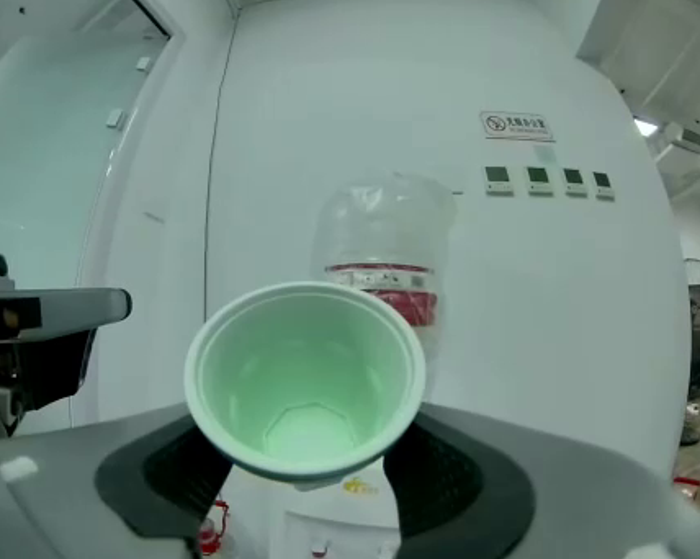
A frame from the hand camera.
Give me the depth of the cup seen at (305, 381). No need to be exact.
Answer:
approx. 11cm
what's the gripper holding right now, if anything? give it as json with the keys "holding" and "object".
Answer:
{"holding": true, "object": "pale green cup"}
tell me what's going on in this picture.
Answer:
a gripper holds up an empty pale green cup in front of a water dispenser with a big clear bottle on top, against a white wall with a sign and four small panels.
Between the spot at (84, 313) and the spot at (445, 149), which is at greater depth?
Answer:
the spot at (445, 149)
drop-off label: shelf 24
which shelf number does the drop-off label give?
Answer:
the label says shelf 24.
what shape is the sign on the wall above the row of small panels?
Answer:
the sign is a rectangle.
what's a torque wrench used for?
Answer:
it's used to tighten bolts or nuts to a set torque.
Tell me whether the spot at (509, 293) is closer to the camera than the spot at (421, 67). Answer yes or no.
Answer:
yes
